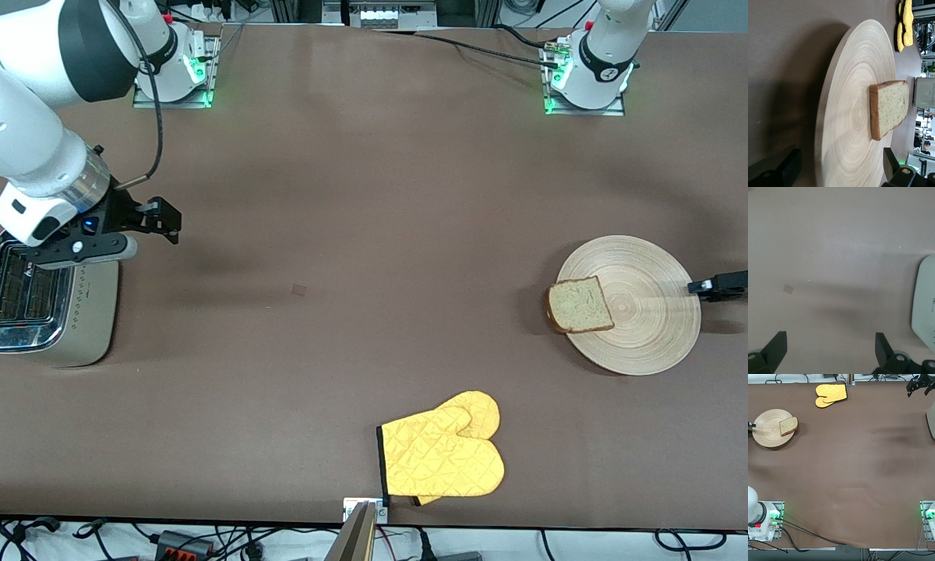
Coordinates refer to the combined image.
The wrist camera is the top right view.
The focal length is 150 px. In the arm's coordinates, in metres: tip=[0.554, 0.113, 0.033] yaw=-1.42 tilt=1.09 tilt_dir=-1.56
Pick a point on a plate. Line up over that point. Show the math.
Plate: at (851, 77)
Going straight down, the gripper lands at: (831, 148)
Gap right in the image ≈ 0.066 m
Gap up in the image ≈ 0.075 m
Image right, in the arm's axes = (cos(yaw), sin(yaw)) = (cos(-1.42), sin(-1.42)) = (0.150, -0.989)
Image up, in the arm's axes = (-sin(yaw), cos(yaw)) = (0.989, 0.150)
Move = gap right × image right + gap up × image up = 0.066 × (0.150, -0.989) + 0.075 × (0.989, 0.150) = (0.084, -0.054) m
Goal = tip + move = (0.554, 0.113) + (0.084, -0.054) = (0.638, 0.059) m
Length of the move = √(0.084² + (-0.054)²) = 0.100 m
Lined up already (within 0.02 m)? 0.100 ≥ 0.02, so no
